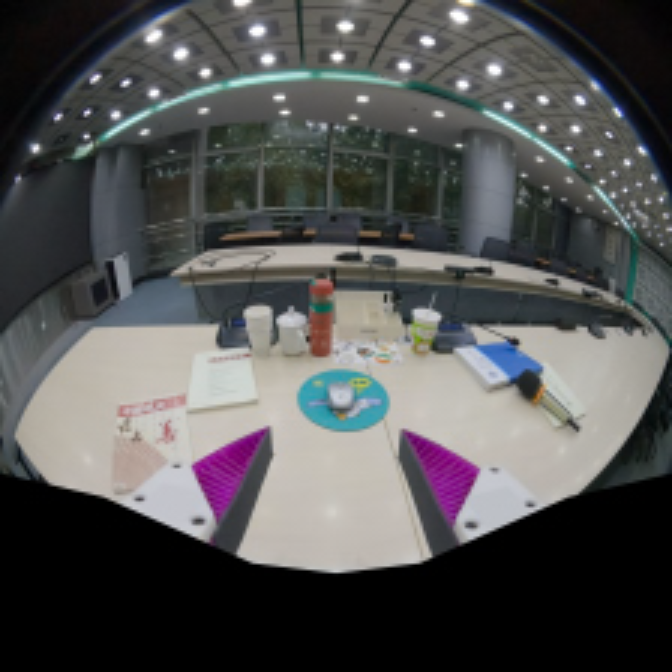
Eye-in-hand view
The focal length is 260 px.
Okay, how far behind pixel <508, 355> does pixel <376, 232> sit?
Close to 10.5 feet.
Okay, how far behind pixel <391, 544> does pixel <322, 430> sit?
Close to 0.7 feet.
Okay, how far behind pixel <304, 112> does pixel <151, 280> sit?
Close to 2.4 feet.
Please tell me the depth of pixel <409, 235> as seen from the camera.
Roughly 12.7 feet from the viewpoint.
